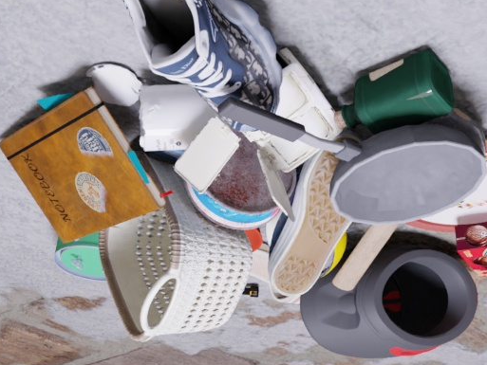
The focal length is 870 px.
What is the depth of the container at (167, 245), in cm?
111.8
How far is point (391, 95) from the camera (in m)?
0.934
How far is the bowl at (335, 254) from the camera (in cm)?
121.2
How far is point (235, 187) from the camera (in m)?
1.037
